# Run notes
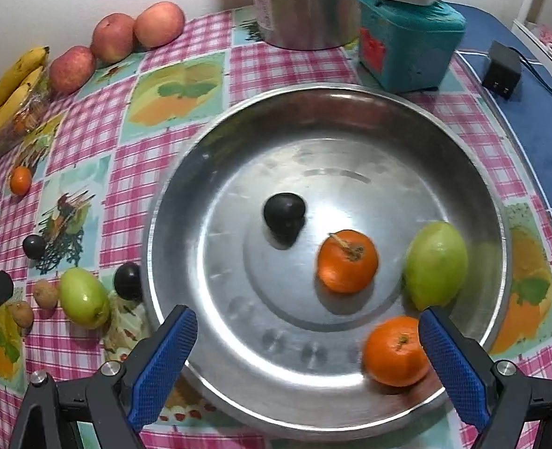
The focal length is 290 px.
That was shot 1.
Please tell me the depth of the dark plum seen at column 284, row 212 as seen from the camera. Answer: 6.9 inches.
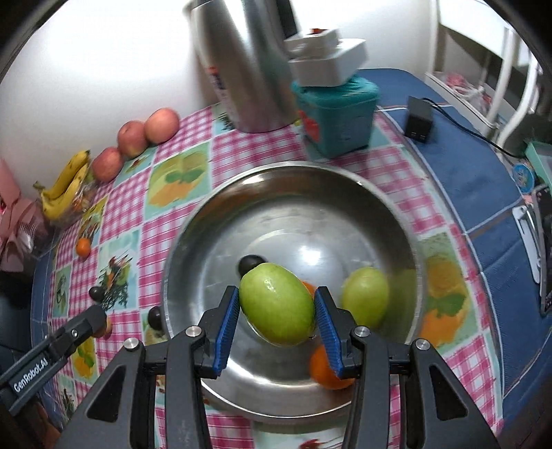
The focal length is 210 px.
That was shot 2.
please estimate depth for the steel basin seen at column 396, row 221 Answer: 6.2 inches.
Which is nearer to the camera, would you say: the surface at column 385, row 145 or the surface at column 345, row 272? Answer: The surface at column 345, row 272.
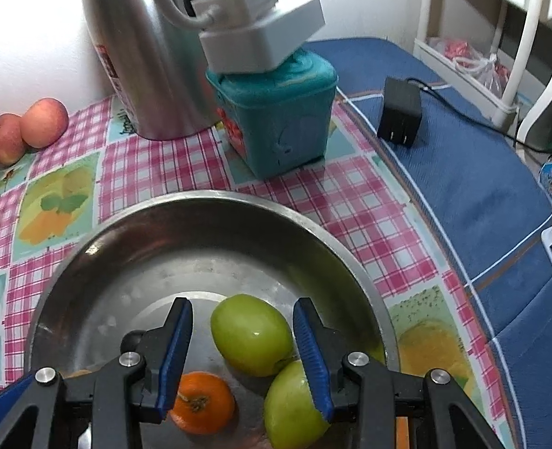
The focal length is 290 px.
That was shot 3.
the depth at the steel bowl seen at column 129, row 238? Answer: 7.3 inches.
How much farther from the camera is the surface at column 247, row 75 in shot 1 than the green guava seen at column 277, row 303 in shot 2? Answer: 6.2 inches.
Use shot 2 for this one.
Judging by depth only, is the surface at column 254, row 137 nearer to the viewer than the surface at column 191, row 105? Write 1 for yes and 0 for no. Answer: 1
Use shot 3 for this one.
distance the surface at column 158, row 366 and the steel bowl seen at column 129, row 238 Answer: 5.4 inches.
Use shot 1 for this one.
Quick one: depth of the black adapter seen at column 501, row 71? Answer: 7.7 inches.
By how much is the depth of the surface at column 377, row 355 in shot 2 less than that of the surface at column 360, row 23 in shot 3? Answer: 12.8 inches.
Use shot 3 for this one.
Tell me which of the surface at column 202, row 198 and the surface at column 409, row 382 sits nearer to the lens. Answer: The surface at column 409, row 382.
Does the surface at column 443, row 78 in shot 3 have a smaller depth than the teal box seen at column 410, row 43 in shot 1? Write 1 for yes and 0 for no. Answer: 0
